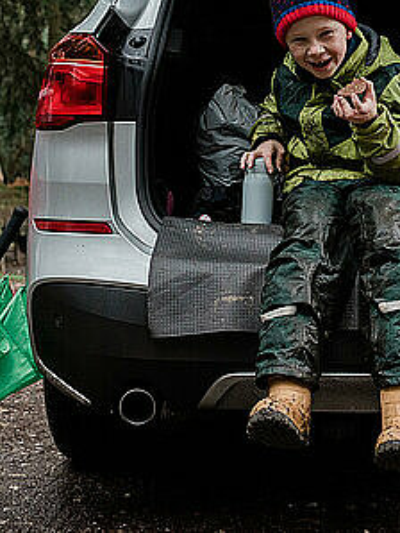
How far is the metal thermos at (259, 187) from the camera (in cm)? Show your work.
Edge pixels: (260, 158), (256, 225)
Actual size parallel to the image plane ≈ 19.5 cm
Size in the image = √((260 − 256)² + (225 − 158)²) = 67 px
Focal length ≈ 1220 px
Depth = focal length × actual size / size in the image = 1220 × 19.5 / 67 = 355.1 cm
